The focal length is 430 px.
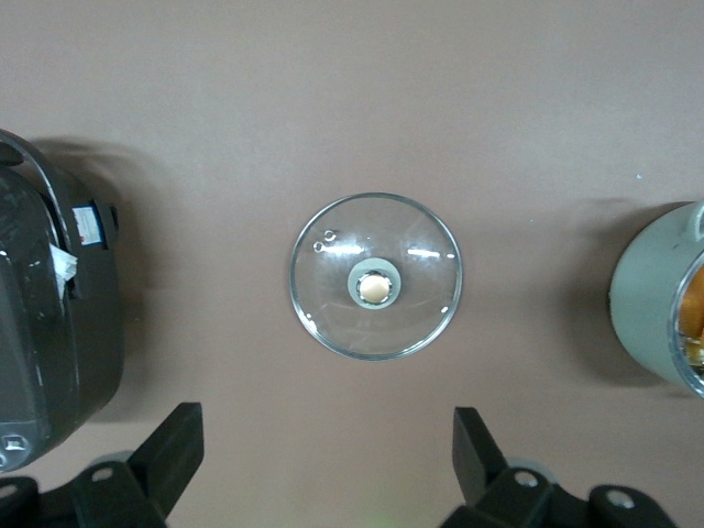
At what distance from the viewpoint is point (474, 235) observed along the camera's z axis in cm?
58.9

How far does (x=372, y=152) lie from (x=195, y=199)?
0.827 ft

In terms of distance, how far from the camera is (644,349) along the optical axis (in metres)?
0.530

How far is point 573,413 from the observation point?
0.633 meters

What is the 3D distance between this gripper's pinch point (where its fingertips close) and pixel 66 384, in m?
0.443

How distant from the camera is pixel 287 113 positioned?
1.853 feet

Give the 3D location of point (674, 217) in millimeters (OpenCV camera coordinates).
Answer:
(395, -64, 522)

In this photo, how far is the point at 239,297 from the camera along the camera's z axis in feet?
2.009

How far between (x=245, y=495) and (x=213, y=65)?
637 mm

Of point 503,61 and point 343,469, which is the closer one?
point 503,61

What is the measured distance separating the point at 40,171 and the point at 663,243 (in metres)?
0.708

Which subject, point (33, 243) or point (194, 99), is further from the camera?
point (194, 99)

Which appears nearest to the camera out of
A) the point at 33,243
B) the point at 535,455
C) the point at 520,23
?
the point at 33,243

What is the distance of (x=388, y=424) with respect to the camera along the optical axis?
64.3 cm

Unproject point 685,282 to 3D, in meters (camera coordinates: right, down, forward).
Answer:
(0.357, 0.014, 0.456)

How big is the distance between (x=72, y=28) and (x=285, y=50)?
0.915ft

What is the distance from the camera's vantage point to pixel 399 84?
0.555m

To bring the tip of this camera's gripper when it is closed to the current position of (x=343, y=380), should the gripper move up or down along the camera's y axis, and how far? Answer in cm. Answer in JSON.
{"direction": "down", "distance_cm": 10.3}

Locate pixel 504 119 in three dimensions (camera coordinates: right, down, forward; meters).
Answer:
(0.196, -0.197, 0.560)

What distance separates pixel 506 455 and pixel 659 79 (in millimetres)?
564

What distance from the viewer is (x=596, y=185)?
572mm

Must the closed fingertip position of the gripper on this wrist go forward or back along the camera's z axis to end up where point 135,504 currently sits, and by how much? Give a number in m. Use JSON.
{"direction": "back", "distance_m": 0.077}

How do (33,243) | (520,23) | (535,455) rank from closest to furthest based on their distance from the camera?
(33,243) < (520,23) < (535,455)

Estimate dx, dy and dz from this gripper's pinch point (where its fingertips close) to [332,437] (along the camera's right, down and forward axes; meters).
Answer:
(-0.024, 0.195, 0.485)

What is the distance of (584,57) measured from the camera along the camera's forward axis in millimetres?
544

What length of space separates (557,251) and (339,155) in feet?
1.077
